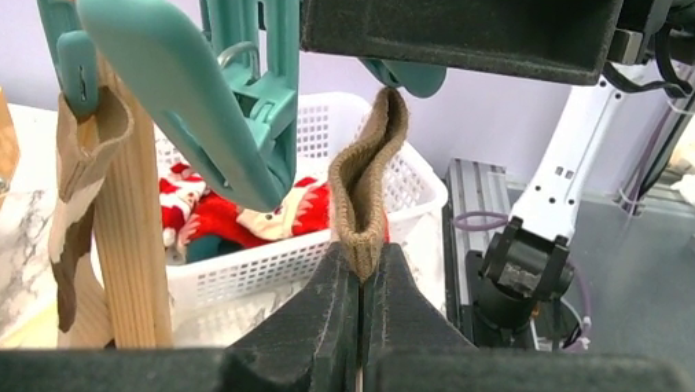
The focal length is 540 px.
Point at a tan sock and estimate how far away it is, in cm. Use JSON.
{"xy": [357, 167], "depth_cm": 13.2}
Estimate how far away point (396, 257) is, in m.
0.124
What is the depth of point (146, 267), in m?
0.354
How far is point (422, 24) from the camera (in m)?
0.117
